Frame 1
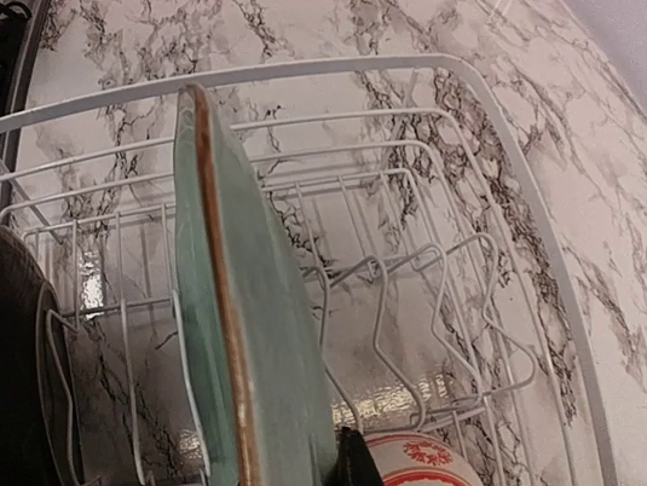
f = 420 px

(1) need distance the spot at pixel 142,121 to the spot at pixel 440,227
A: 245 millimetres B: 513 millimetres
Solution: A
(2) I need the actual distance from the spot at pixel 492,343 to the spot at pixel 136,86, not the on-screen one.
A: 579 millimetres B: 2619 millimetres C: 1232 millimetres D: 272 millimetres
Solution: D
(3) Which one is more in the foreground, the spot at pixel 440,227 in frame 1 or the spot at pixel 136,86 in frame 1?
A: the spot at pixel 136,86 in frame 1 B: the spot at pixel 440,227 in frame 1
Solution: A
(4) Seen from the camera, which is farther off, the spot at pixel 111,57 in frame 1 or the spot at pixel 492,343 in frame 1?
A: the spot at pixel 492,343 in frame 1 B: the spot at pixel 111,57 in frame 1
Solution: B
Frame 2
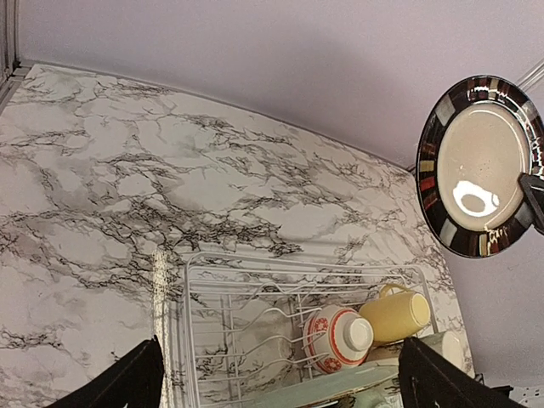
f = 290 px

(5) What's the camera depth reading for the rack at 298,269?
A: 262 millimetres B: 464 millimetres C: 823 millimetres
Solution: B
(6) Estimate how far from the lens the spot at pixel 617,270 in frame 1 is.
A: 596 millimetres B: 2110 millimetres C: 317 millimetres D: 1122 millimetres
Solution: C
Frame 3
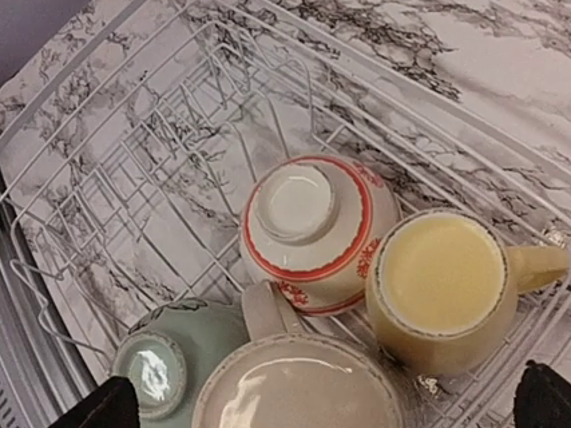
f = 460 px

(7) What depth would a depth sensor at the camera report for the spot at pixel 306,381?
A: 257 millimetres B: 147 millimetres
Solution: B
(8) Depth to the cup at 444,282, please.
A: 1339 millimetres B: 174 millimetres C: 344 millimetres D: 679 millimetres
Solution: B
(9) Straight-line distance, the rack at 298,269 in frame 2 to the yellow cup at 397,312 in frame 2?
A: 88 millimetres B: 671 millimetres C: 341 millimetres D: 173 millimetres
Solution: D
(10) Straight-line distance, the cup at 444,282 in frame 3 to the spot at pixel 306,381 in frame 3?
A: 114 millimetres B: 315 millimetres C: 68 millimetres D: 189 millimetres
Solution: C
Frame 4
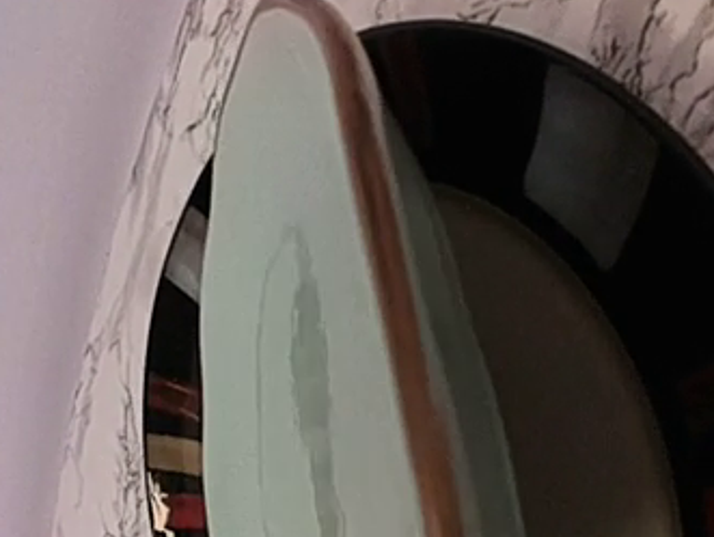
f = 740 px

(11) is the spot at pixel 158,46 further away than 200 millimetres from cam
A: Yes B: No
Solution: A
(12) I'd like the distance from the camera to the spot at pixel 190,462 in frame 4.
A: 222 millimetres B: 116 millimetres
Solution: A
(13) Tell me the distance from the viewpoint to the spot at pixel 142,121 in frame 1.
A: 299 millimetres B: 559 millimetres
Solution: A
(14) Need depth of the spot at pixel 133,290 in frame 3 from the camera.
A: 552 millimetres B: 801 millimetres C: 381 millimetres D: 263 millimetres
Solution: C
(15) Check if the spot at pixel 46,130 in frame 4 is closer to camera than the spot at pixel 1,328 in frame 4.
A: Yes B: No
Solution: A
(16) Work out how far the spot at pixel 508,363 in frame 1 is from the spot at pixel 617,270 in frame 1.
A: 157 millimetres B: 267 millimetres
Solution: A
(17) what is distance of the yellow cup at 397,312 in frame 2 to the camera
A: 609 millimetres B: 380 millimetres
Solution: B
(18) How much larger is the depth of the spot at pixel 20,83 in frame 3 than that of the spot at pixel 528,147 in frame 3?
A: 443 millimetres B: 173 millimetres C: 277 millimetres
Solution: C
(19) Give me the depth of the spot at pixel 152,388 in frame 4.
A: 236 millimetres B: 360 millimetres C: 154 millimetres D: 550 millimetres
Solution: A
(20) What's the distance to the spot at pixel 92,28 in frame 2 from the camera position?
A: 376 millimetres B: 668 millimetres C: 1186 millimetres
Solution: A
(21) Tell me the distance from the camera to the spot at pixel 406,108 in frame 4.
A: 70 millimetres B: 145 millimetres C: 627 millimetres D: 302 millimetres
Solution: B
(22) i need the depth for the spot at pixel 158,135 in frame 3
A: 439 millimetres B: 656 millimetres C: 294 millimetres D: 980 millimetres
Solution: A
